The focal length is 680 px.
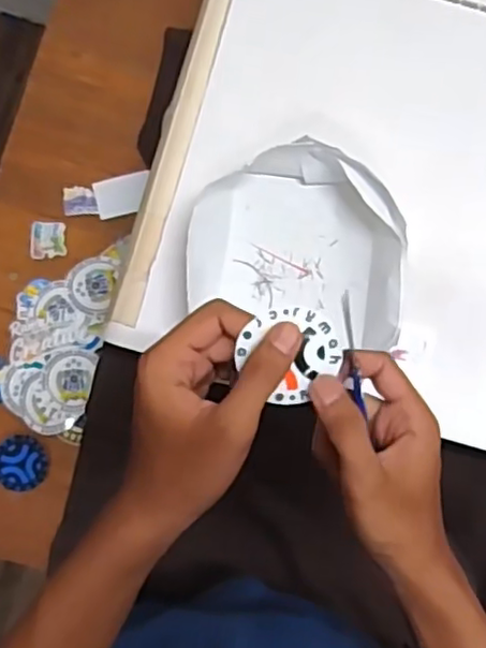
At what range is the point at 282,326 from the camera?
36.3cm

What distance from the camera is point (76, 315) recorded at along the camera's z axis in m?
0.729

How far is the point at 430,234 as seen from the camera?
547 millimetres

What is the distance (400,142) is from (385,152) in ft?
0.052

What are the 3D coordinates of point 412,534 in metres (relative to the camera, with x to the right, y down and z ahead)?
(0.094, 0.117, 0.360)

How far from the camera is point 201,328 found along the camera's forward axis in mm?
374

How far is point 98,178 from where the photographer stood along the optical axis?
75.5cm

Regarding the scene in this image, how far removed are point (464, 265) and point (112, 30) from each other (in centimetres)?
48.8

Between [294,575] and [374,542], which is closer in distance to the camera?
[374,542]

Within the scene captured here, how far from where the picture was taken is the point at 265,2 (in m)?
0.583

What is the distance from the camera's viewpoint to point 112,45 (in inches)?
30.82

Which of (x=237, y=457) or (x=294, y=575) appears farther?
(x=294, y=575)

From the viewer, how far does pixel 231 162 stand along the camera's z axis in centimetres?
56.9

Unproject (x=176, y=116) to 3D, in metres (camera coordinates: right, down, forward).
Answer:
(-0.054, -0.173, 0.589)

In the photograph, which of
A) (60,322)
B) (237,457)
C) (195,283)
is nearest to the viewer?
(237,457)

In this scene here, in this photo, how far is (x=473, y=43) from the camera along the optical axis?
0.566m

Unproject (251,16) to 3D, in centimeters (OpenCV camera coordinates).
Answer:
(0.9, -25.6, 58.3)

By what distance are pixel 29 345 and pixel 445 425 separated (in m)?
0.436

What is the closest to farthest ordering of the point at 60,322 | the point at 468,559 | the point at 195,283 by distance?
the point at 195,283 < the point at 468,559 < the point at 60,322

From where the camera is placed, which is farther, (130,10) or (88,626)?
(130,10)

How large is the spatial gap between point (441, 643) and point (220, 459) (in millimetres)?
165

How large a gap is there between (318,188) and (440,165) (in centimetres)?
10.3

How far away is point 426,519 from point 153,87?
1.916ft
